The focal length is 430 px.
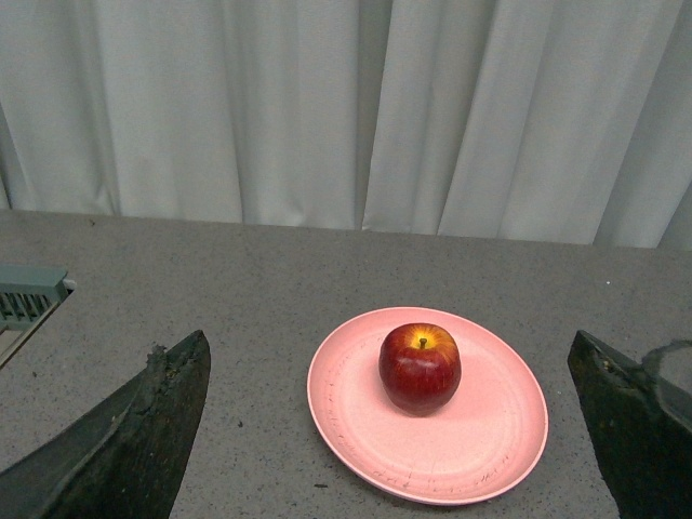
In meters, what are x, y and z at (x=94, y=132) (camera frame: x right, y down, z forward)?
(-0.391, -0.209, 0.668)

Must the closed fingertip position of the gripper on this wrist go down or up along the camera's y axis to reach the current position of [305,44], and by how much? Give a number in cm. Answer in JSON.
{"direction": "up", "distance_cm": 31.2}

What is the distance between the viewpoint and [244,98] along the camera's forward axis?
0.62 meters

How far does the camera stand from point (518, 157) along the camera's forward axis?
653 millimetres

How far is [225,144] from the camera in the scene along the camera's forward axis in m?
0.65

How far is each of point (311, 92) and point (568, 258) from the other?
0.47m

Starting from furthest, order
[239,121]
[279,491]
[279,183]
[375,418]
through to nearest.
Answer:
[279,183]
[239,121]
[375,418]
[279,491]

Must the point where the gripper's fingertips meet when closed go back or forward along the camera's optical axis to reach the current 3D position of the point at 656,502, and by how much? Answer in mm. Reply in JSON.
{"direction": "back", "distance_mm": 27}

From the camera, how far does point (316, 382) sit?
420mm

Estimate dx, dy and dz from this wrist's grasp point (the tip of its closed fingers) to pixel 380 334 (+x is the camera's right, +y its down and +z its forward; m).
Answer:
(0.029, 0.059, 0.389)

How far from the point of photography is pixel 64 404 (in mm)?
411

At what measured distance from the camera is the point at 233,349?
1.572 feet

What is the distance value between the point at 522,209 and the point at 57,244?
28.60 inches

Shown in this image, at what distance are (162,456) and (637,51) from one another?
713 millimetres

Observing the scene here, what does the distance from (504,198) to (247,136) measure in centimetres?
41.2

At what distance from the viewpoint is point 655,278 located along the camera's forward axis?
657 millimetres

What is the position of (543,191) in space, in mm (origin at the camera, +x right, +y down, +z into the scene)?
(312, -117, 676)

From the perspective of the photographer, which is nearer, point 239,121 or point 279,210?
point 239,121

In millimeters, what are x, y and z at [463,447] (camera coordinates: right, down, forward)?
(107, 164, 389)

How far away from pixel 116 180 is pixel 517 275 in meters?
0.65

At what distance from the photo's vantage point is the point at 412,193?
68.5 centimetres

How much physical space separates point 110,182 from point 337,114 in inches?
15.74

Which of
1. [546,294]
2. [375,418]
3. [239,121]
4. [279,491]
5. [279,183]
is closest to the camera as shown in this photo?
[279,491]

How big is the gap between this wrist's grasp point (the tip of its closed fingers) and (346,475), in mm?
308

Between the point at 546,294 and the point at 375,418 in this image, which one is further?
the point at 546,294

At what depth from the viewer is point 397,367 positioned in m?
0.38

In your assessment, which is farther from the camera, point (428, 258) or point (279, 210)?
point (279, 210)
